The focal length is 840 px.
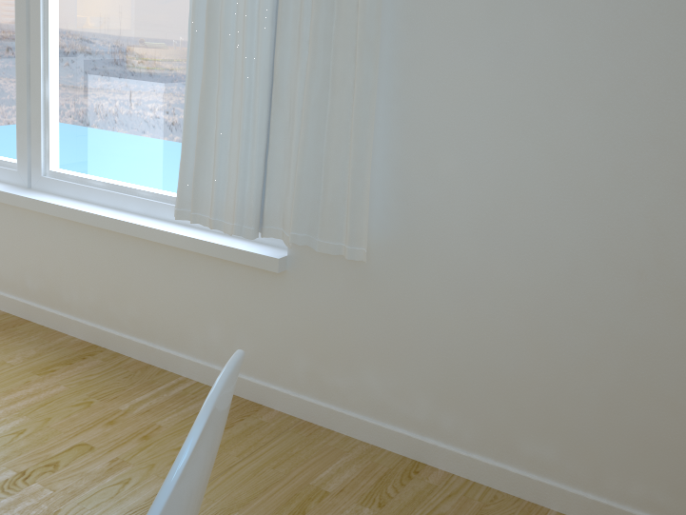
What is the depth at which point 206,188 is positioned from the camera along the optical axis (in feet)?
9.03

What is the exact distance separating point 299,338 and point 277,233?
38 centimetres

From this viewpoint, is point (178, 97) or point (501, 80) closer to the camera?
point (501, 80)

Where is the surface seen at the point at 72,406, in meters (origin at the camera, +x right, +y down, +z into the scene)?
(-0.90, 0.49, 2.86)

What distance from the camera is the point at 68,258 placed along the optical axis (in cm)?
335

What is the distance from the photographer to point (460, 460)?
8.51 feet

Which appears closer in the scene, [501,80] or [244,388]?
[501,80]

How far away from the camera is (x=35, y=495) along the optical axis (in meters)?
2.36

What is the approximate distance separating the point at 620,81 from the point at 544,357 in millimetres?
782

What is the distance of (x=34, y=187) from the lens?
347 centimetres

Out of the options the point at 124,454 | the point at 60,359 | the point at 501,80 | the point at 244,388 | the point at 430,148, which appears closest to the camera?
the point at 501,80

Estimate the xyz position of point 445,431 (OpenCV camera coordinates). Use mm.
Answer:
(306, 517, 2610)

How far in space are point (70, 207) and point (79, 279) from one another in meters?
0.30

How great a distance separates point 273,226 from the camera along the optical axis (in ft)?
8.76

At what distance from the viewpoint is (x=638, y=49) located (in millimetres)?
2076

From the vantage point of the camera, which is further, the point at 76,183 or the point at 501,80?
the point at 76,183

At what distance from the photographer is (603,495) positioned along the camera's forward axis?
2392 millimetres

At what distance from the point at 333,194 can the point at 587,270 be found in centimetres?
76

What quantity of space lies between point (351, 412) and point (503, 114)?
1.09m

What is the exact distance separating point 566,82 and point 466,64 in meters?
0.28

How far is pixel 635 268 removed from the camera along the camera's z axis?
2.21m

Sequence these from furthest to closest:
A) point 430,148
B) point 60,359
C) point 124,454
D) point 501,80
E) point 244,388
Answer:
point 60,359 > point 244,388 > point 124,454 > point 430,148 > point 501,80

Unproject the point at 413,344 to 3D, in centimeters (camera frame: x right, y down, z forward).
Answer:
(21, 26, 260)
